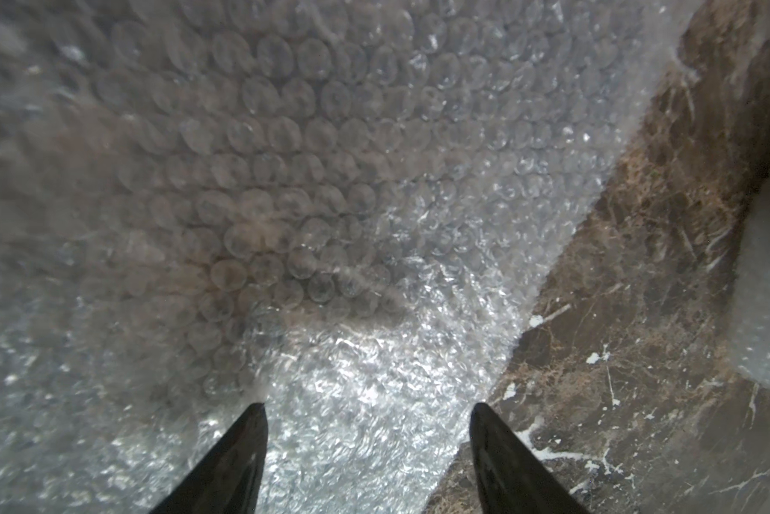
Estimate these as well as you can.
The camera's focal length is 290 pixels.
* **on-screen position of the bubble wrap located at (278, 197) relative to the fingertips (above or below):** Above.
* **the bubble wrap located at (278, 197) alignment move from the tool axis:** Left: 28mm; up: 63mm.
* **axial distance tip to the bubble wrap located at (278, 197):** 26mm.
